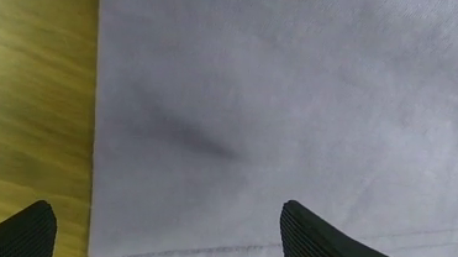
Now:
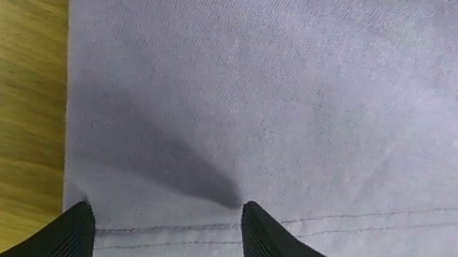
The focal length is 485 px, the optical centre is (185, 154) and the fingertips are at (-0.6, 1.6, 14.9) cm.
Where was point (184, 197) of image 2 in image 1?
[194, 223]
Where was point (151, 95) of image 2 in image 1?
[162, 137]
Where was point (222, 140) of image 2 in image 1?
[225, 174]
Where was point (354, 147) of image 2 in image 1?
[338, 178]
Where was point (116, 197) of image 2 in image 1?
[134, 224]
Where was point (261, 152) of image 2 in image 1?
[258, 184]
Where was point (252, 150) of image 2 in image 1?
[250, 182]
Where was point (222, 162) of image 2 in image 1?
[226, 193]
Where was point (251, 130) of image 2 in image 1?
[248, 165]
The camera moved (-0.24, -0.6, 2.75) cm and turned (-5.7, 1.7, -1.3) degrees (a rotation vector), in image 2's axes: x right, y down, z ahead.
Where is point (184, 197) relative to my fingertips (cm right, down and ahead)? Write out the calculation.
Match in image 1: (194, 223)
Lens distortion: small
Without the rotation = (194, 223) rotated by (5.7, -1.7, 1.3) degrees = (179, 174)
Disparity in y = 174 - 197 = -23 px
Pixels from centre = 174 - 154 = 20 px
Depth = (focal length · move down - pixels from centre · move ahead) / disparity = (485 · (-0.6) - 20 · 2.75) / (-23) = (-291 - 55) / (-23) = -346 / (-23) = 15.0 cm
Right of the camera = (x - centre x) · depth / focal length = (184 - 185) · 15.0 / 485 = 0.0 cm
Down from the camera = (y - centre y) · depth / focal length = (197 - 154) · 15.0 / 485 = 1.3 cm
From the fingertips = (right, down, depth) - fingertips = (0.0, 1.3, 15.0) - (-0.6, 1.6, 14.9) = (0.6, -0.3, 0.1) cm
Between the fingers? yes
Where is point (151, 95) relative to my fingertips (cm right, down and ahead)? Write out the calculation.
Match in image 1: (162, 137)
Lens distortion: small
Without the rotation = (162, 137) rotated by (5.7, -1.7, 1.3) degrees = (148, 88)
Disparity in y = 88 - 95 = -7 px, too small to triangulate
Depth ≈ 13.4 cm
Right of the camera = (x - centre x) · depth / focal length = (151 - 185) · 13.4 / 485 = -0.9 cm
Down from the camera = (y - centre y) · depth / focal length = (95 - 154) · 13.4 / 485 = -1.6 cm
From the fingertips = (right, down, depth) - fingertips = (-0.9, -1.6, 13.4) - (-0.6, 1.6, 14.9) = (-0.3, -3.2, -1.5) cm
Between the fingers? no
